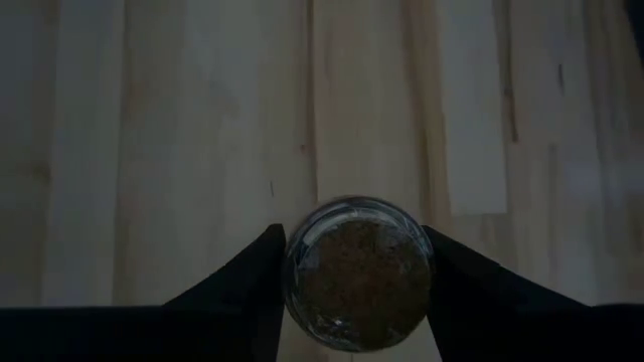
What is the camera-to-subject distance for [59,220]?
0.736 feet

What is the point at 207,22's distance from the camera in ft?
0.797

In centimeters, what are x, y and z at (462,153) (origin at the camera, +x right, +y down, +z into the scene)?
(10.0, -2.1, 23.8)

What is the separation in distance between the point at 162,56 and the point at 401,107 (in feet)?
0.589

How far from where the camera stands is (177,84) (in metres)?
0.237

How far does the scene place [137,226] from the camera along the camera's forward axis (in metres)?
0.226

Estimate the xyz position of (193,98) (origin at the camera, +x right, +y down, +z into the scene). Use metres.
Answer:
(-0.095, -0.061, 0.237)

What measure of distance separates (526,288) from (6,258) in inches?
11.87

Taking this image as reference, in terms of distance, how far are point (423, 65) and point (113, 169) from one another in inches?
9.30

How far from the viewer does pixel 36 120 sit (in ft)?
0.760

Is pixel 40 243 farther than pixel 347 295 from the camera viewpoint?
Yes

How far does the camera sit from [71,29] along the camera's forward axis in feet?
0.787

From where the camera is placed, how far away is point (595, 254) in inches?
9.14

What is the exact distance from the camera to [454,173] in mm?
236

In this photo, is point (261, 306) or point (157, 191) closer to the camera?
point (261, 306)

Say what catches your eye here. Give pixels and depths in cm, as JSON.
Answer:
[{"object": "round wall", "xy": [302, 263], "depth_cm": 7.7}]

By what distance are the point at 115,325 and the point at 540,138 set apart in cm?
27.9
